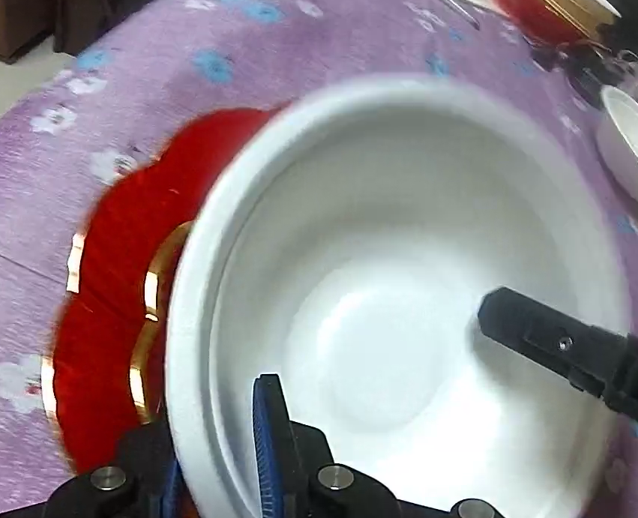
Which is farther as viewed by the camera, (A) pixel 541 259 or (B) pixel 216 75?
(B) pixel 216 75

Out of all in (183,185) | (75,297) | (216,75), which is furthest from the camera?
(216,75)

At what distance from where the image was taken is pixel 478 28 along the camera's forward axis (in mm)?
417

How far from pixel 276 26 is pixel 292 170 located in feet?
0.626

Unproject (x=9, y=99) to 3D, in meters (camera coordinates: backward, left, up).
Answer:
(-1.023, 0.840, 0.463)

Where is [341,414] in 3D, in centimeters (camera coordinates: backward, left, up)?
(-14.2, -0.8, -4.9)

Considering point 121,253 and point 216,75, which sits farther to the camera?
point 216,75

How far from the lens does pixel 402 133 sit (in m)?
0.134

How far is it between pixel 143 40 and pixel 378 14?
0.201 metres

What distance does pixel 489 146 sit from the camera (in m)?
0.138

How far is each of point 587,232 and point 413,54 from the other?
234 mm

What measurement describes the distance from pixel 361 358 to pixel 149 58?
0.588 feet

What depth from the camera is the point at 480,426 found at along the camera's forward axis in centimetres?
14.6

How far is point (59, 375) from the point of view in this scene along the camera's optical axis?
0.094 m

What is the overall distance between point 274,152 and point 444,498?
119 millimetres

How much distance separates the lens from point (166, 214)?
0.135m

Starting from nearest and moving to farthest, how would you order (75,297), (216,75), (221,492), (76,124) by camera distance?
(221,492)
(75,297)
(76,124)
(216,75)

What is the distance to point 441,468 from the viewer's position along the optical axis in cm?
14.0

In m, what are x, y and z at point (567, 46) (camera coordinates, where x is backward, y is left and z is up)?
(-0.450, -0.307, 0.244)

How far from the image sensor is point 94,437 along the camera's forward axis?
94mm

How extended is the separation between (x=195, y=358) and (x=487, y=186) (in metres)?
0.109

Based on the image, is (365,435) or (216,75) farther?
(216,75)

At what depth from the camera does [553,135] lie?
351 mm
